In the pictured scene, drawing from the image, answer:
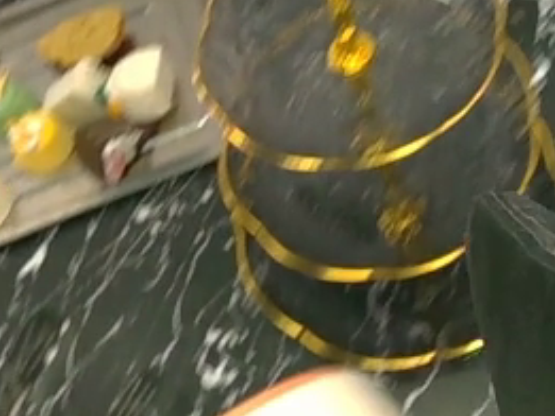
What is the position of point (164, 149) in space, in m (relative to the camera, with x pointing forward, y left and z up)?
(0.716, 0.097, 0.051)

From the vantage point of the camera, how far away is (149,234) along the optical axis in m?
0.687

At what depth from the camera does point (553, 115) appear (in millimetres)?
640

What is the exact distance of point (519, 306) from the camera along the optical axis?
4.91 inches

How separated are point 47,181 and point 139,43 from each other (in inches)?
6.07

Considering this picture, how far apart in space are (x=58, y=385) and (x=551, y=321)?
0.590 meters

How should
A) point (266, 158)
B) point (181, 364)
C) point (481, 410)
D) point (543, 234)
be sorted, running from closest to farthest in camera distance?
point (543, 234) < point (266, 158) < point (481, 410) < point (181, 364)

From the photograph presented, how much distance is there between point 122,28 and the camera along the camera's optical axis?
75.1 centimetres

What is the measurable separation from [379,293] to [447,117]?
0.811 ft

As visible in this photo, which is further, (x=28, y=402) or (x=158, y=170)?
(x=158, y=170)

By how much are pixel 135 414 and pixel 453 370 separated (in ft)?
0.759

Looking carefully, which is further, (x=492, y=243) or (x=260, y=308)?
(x=260, y=308)

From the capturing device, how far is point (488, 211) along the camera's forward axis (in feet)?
0.457

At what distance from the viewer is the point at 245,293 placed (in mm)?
645

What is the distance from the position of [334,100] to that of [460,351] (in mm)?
243

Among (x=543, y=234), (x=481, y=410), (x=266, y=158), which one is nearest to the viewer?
(x=543, y=234)

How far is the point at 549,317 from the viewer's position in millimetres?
112

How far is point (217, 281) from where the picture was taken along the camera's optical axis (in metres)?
0.656

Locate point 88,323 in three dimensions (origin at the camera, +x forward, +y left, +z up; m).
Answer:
(0.668, 0.148, -0.089)

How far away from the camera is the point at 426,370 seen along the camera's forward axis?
0.589 m

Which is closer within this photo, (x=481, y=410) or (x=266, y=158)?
(x=266, y=158)

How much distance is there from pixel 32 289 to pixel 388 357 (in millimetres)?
295

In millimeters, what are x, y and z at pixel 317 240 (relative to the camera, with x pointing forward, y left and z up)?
(492, -23, -18)
